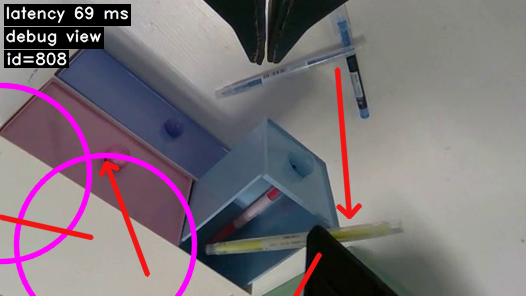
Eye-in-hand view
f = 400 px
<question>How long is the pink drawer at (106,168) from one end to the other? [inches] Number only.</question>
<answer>5.9</answer>
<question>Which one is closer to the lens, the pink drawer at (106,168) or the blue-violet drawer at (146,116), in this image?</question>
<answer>pink drawer</answer>
